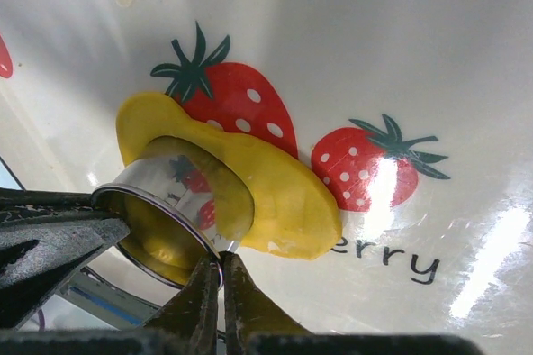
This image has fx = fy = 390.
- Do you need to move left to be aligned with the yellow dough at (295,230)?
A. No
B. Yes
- A
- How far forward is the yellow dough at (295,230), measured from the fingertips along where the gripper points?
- 0.8 cm
